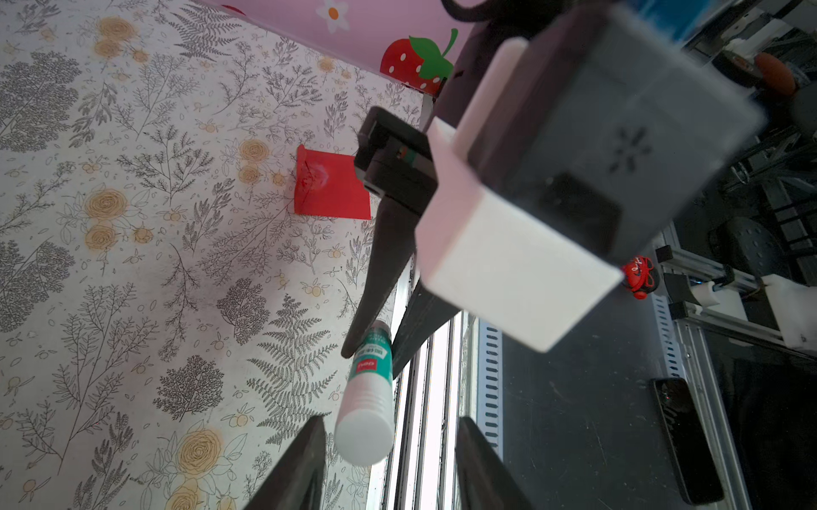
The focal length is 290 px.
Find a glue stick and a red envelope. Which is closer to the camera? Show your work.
Glue stick: pixel (364, 426), depth: about 9.6 cm
Red envelope: pixel (330, 192), depth: about 43.2 cm
Compare the depths: 9.6 < 43.2
Closer: glue stick
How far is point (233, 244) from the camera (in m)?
0.37
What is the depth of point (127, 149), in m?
0.37
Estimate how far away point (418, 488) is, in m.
0.33
